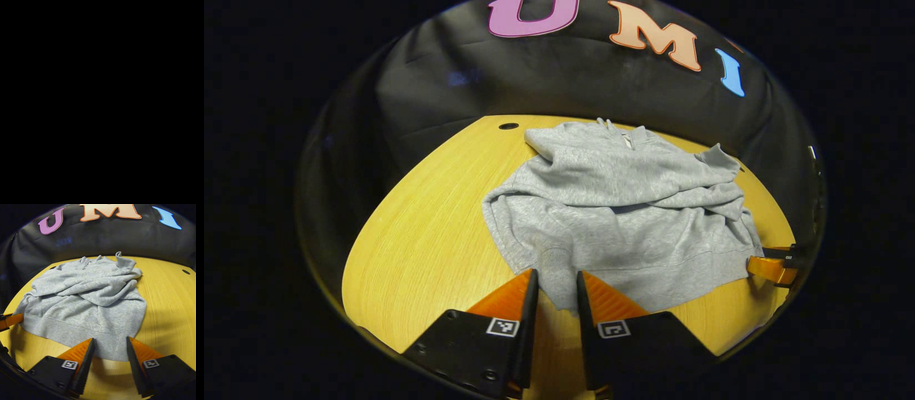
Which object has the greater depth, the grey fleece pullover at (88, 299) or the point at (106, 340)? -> grey fleece pullover at (88, 299)
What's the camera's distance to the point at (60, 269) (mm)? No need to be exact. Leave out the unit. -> 401
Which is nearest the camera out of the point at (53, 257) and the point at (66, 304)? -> point at (66, 304)
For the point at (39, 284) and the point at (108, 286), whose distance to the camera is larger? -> point at (39, 284)
